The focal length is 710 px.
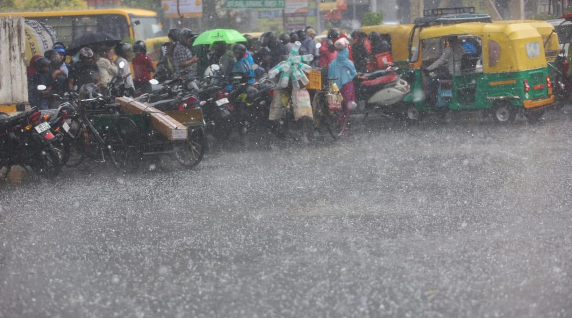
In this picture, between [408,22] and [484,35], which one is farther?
[408,22]

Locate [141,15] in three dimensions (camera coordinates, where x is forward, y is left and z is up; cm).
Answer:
(2572, 525, 521)

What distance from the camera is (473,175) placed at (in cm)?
860

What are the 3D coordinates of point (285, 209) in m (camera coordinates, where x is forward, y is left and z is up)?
(7.20, 0.01, -0.51)

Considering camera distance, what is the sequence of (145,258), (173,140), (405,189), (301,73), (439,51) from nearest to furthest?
(145,258), (405,189), (173,140), (301,73), (439,51)

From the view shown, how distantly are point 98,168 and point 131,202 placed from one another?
9.78 ft

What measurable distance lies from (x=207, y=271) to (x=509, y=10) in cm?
2827

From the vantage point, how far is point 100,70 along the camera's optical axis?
12.5 meters

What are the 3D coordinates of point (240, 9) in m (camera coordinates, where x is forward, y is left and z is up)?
(35.69, 2.32, 7.54)

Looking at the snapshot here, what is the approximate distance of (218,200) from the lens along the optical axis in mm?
7770

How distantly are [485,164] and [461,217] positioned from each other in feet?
9.83

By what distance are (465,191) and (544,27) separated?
8.44 m

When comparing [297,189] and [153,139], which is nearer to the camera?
[297,189]

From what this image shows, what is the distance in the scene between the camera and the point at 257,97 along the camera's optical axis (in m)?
12.2

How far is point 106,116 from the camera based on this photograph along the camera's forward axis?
10141 mm

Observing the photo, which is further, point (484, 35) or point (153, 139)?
point (484, 35)

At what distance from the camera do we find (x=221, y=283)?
15.9ft

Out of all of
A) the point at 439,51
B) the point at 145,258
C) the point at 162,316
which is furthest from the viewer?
the point at 439,51

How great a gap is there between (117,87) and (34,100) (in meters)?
2.08

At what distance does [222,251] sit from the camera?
5648 mm

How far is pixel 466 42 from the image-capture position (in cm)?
1388

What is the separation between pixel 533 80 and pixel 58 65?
8721 mm

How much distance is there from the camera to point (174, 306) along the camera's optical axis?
4.43 m
